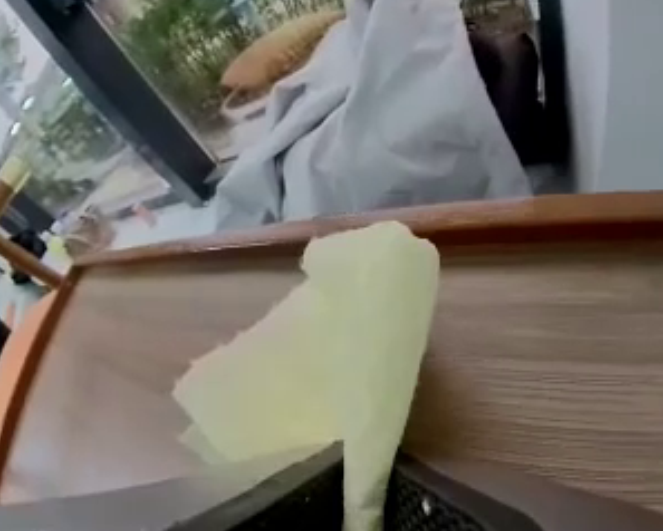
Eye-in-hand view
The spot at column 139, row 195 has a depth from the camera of 118.1 cm.
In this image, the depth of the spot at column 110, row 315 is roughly 25.3 cm.
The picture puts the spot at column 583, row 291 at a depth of 9.5 cm.
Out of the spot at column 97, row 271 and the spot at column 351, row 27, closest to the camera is the spot at column 97, row 271.
